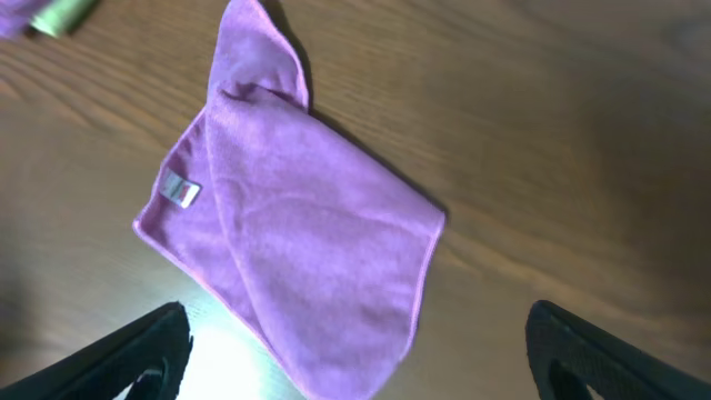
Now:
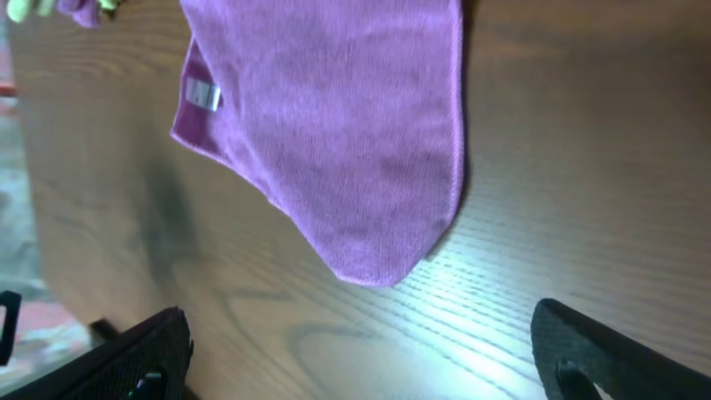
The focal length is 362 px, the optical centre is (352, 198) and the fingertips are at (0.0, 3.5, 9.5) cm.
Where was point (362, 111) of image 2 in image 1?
[355, 267]
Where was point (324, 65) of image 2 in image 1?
[337, 225]
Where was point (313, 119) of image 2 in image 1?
[313, 260]
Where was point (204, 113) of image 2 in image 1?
[167, 204]
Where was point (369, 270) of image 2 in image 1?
[343, 395]
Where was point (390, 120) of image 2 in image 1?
[373, 279]
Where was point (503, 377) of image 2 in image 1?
out of view
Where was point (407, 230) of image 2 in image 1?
[378, 367]
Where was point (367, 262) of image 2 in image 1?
[343, 388]
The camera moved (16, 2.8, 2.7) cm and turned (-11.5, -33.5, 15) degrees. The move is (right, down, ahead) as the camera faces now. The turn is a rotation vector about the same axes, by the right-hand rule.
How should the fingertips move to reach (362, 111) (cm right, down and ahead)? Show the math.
In image 1: (355, 267)
Lens distortion: small
Without the rotation = (355, 267) rotated by (11.5, 33.5, -15) degrees = (604, 163)
Parallax in x = 604 − 362 = 242 px
Pixels from centre = 604 − 352 = 252 px
Depth = (focal length × move right − pixels from centre × move ahead) / parallax = (362 × 16 − 252 × 2.7) / 242 = (5792 − 680.4) / 242 = 5111.6 / 242 = 21.1 cm
Right of the camera = (x − centre x) × depth / focal length = (362 − 352) × 21.1 / 362 = 0.6 cm
Down from the camera = (y − centre y) × depth / focal length = (111 − 198) × 21.1 / 362 = -5.1 cm
Offset = (right, down, depth) − fingertips = (0.6, -5.1, 21.1) − (0.0, 3.5, 9.5) = (0.6, -8.6, 11.6) cm
If I closed now, would that point be between the fingertips? no
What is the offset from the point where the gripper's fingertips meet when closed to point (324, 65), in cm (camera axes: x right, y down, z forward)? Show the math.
In image 1: (337, 225)
Lens distortion: small
Without the rotation = (337, 225) rotated by (11.5, 33.5, -15) degrees = (568, 121)
Parallax in x = 568 − 324 = 244 px
Pixels from centre = 568 − 352 = 216 px
Depth = (focal length × move right − pixels from centre × move ahead) / parallax = (362 × 16 − 216 × 2.7) / 244 = (5792 − 583.2) / 244 = 5208.8 / 244 = 21.3 cm
Right of the camera = (x − centre x) × depth / focal length = (324 − 352) × 21.3 / 362 = -1.6 cm
Down from the camera = (y − centre y) × depth / focal length = (65 − 198) × 21.3 / 362 = -7.8 cm
Offset = (right, down, depth) − fingertips = (-1.6, -7.8, 21.3) − (0.0, 3.5, 9.5) = (-1.6, -11.3, 11.8) cm
If I closed now, would that point be between the fingertips? no
